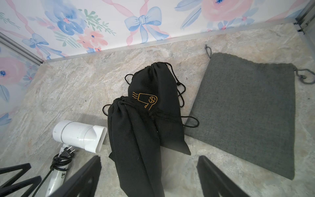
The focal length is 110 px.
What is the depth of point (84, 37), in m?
0.47
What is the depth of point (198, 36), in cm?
40.4
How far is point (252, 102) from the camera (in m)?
0.28
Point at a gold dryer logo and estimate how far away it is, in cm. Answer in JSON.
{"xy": [152, 100], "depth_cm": 29.3}
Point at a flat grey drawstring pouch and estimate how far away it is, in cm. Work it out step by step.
Location: (247, 109)
Edge pixels: (237, 156), (271, 63)
Apparent size = √((271 - 237)² + (156 - 63)²) = 99 px
Real size ≈ 26.4 cm
Depth = focal length × real size / apparent size = 110 × 26.4 / 99 = 29.3 cm
